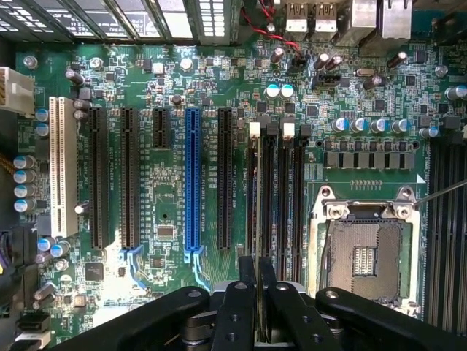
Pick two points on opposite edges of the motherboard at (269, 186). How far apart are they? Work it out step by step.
Actual span: about 26.9 cm
Edges: (18, 194), (428, 181)
Span in pixels = sqrt((428 - 18)^2 + (194 - 181)^2) = 410 px
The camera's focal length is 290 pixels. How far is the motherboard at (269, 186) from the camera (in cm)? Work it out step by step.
Distance from the camera = focal length * actual span / span in pixels = 290 * 26.9 / 410 = 19.0 cm
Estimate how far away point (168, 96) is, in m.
0.19
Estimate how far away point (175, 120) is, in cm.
18.9
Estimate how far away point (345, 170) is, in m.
0.19
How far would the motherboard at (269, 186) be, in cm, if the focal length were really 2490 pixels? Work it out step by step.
Distance from the camera = focal length * actual span / span in pixels = 2490 * 26.9 / 410 = 163.4 cm
